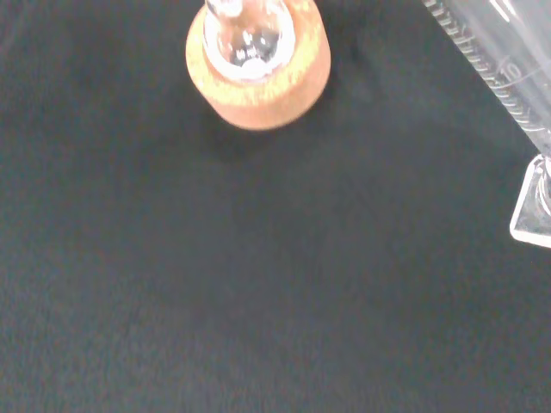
<question>What's the distance between the spot at <412, 327> and the spot at <150, 23>?
[A] 102.2 centimetres [B] 25.6 centimetres [C] 51.2 centimetres [D] 204.2 centimetres</question>
<answer>[B] 25.6 centimetres</answer>
<question>What's the depth of the spot at <154, 156> in this frame?
[A] 32.5 centimetres [B] 61.7 centimetres</question>
<answer>[A] 32.5 centimetres</answer>
<question>How much distance separates the camera from the spot at <114, 143>?
[A] 19.7 centimetres [B] 33.6 centimetres</question>
<answer>[B] 33.6 centimetres</answer>
<question>How much is the distance from the spot at <46, 319> to the spot at <114, 143>?
[A] 4.0 centimetres [B] 11.4 centimetres [C] 6.8 centimetres [D] 19.2 centimetres</question>
<answer>[B] 11.4 centimetres</answer>
